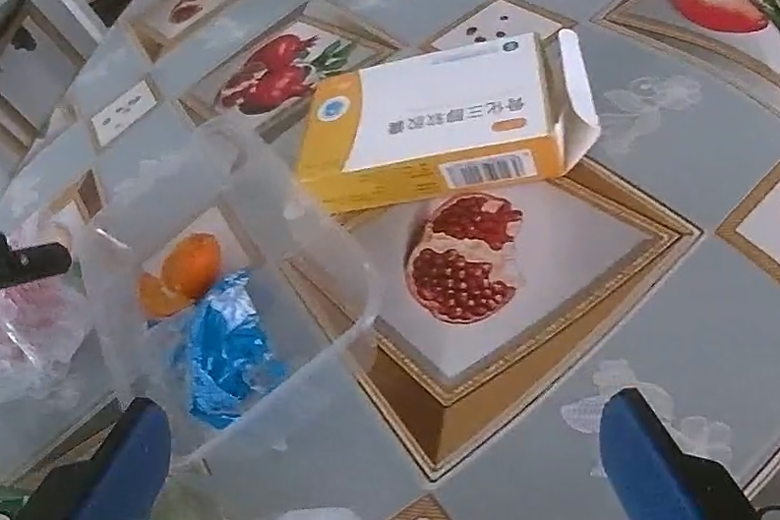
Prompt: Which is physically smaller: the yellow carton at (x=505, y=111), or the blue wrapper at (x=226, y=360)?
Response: the blue wrapper

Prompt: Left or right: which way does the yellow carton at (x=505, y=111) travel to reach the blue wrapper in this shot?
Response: left

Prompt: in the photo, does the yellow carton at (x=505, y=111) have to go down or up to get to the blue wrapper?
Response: down

